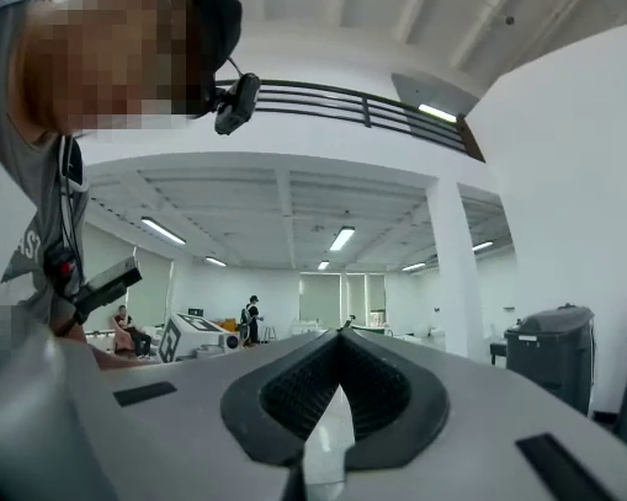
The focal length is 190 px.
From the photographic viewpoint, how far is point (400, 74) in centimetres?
227.7

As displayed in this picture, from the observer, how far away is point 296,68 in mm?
2098

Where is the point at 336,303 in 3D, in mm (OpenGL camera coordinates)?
(768, -1798, -6188)

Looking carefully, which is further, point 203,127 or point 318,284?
point 318,284

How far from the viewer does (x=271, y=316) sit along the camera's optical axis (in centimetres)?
599.2

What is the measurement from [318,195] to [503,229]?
358.4 centimetres

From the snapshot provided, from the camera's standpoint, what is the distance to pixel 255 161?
140.4 cm

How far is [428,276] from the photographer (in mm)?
5760

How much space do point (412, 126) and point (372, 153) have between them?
1066 mm

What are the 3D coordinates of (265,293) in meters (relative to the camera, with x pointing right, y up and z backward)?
(-1.608, -1.434, -6.183)

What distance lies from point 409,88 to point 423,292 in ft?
20.888

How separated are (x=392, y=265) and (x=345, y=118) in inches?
199.00

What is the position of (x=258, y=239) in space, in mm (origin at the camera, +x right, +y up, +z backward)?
(-1172, 228, -3928)

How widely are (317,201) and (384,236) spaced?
1.790 meters

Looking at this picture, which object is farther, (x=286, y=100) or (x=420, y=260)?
(x=420, y=260)

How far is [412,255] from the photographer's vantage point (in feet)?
16.083

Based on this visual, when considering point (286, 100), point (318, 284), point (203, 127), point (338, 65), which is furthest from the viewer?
point (318, 284)

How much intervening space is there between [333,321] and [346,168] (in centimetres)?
553.7

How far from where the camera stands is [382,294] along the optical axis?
6.150m

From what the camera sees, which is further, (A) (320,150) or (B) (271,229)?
(B) (271,229)

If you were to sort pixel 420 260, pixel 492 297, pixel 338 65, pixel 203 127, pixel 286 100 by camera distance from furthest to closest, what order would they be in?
1. pixel 420 260
2. pixel 492 297
3. pixel 338 65
4. pixel 286 100
5. pixel 203 127

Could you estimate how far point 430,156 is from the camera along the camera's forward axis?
1.456 meters

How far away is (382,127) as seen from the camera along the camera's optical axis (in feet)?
5.634
